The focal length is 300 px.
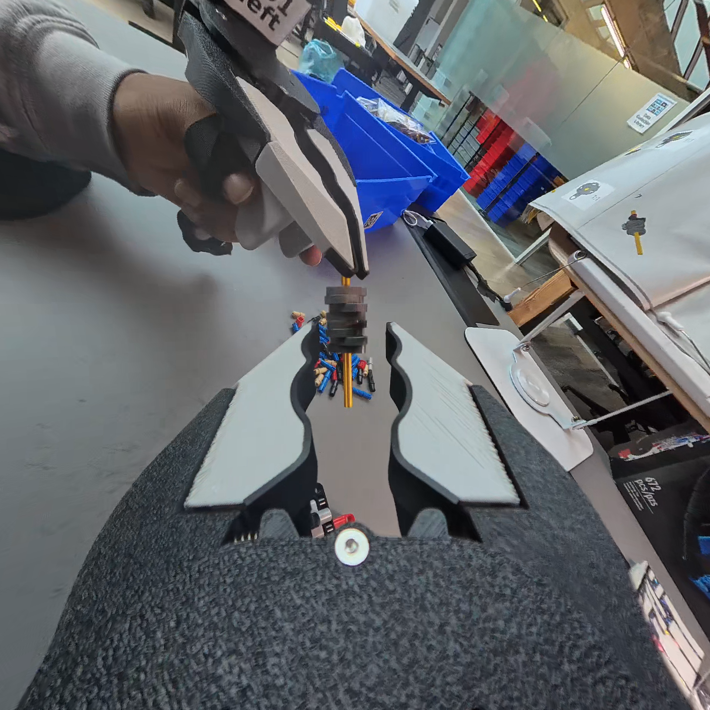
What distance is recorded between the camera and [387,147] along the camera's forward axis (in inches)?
20.23

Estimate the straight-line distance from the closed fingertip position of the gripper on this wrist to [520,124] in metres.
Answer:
5.294

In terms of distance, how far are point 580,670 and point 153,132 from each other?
264mm

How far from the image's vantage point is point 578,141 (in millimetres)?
3364

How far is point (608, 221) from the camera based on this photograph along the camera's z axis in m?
0.340

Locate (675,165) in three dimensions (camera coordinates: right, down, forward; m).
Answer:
(0.349, -0.207, 0.325)

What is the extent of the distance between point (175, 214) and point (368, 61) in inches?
100.29

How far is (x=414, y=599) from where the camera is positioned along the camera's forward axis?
0.045m

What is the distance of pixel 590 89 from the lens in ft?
10.733

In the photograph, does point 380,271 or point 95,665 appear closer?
point 95,665

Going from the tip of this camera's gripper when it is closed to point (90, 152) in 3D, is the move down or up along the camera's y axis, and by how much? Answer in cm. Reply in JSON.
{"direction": "up", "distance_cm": 11.7}

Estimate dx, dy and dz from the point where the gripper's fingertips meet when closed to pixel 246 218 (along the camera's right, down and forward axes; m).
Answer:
(-0.058, -0.059, 0.008)

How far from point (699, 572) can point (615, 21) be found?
5.390m

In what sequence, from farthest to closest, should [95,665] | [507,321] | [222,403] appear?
[507,321] → [222,403] → [95,665]

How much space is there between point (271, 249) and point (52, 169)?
175 millimetres

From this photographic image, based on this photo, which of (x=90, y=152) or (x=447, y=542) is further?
(x=90, y=152)

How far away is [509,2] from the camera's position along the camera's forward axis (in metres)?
3.996

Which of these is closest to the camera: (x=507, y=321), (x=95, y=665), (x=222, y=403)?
(x=95, y=665)

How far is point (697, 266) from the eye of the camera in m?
0.294

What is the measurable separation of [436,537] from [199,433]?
6.1 centimetres

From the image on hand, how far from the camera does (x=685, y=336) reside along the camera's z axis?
0.289m

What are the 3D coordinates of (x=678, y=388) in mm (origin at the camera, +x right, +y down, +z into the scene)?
(320, 33, 294)

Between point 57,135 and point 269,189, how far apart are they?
16.3 centimetres

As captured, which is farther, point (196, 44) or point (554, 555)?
point (196, 44)

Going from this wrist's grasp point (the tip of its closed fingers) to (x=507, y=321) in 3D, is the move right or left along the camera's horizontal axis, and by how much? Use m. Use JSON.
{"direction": "right", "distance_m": 0.295}

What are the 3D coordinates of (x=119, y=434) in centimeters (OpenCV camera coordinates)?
(-13.2, 4.5, 16.7)

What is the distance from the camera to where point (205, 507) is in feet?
0.202
